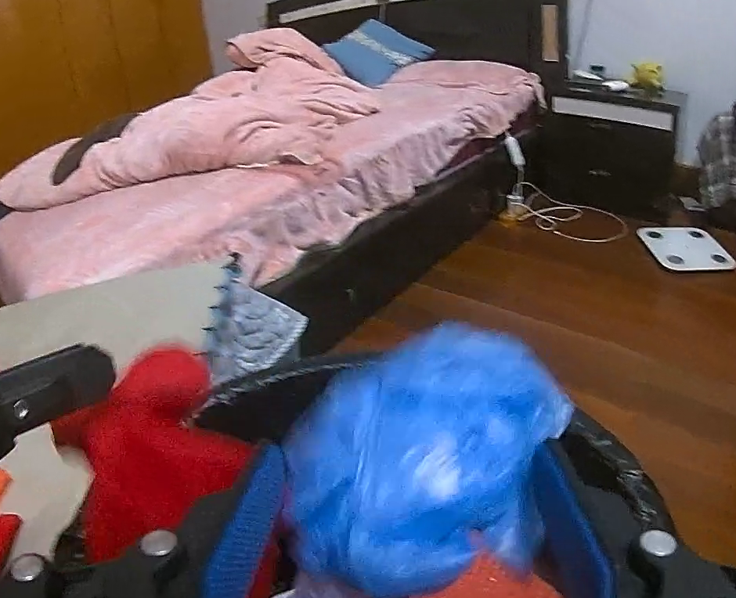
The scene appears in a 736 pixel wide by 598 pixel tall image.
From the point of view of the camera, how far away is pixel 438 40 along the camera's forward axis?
2078mm

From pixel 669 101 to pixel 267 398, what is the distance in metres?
1.690

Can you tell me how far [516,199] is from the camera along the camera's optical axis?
5.535ft

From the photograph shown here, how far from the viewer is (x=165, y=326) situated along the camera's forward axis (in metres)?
0.471

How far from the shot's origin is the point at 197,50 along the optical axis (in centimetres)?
326.9

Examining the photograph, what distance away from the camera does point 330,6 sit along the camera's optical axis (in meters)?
2.384

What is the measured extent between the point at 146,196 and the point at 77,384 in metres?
1.116

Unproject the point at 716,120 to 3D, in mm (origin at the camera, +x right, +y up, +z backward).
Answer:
(1236, 683, -1316)

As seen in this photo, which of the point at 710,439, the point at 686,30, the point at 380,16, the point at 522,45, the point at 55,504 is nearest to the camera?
the point at 55,504

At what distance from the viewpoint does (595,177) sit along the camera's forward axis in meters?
1.630

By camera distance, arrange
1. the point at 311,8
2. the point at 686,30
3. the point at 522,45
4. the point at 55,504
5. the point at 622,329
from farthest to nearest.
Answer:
the point at 311,8 > the point at 522,45 > the point at 686,30 > the point at 622,329 > the point at 55,504

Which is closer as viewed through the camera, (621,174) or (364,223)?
(364,223)

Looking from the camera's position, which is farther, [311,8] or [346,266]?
[311,8]

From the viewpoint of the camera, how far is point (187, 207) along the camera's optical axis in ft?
3.147

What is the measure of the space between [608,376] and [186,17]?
3.744 metres

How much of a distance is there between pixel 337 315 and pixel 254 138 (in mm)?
491

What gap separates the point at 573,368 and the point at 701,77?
1415 millimetres

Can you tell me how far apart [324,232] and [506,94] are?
101.3 cm

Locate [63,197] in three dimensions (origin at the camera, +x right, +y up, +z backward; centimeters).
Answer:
(-96.8, 33.3, -127.4)

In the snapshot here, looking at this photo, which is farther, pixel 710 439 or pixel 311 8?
pixel 311 8

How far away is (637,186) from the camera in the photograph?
152.9 centimetres

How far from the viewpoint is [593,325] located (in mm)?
1131

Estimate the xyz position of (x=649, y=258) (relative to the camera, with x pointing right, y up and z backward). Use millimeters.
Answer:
(894, 143, -1345)
